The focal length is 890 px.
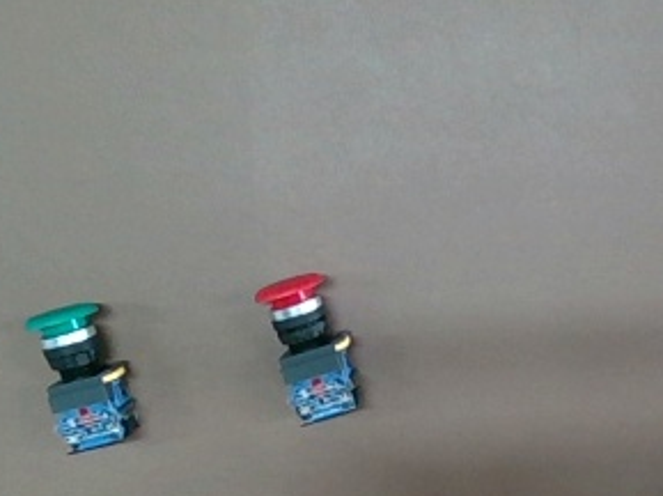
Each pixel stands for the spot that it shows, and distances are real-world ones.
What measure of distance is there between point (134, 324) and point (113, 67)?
0.141 metres

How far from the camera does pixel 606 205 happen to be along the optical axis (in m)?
0.481

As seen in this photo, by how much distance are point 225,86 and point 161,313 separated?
13.2 cm

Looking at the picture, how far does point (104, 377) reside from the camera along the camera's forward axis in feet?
1.659

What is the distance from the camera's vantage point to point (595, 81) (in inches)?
18.80

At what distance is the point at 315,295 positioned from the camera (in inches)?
19.53

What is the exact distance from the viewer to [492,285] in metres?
0.495

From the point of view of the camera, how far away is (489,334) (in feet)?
1.631

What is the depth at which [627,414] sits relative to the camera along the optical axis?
487 millimetres

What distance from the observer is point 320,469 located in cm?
51.9

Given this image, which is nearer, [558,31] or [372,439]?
[558,31]

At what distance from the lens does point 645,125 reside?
47.5 centimetres

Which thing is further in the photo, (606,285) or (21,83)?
(21,83)

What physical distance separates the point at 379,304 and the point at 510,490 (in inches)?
5.25

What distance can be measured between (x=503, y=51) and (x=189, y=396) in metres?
0.263

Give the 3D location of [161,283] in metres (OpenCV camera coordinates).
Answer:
(-0.094, 0.021, 0.525)

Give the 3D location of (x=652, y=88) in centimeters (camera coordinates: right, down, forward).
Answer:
(17.4, -8.7, 47.3)

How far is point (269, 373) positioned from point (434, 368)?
0.095 meters

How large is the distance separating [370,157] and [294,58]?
66 mm

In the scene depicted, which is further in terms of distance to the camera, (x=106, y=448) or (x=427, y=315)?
(x=106, y=448)

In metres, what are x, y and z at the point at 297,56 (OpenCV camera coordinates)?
(-0.016, -0.102, 0.503)
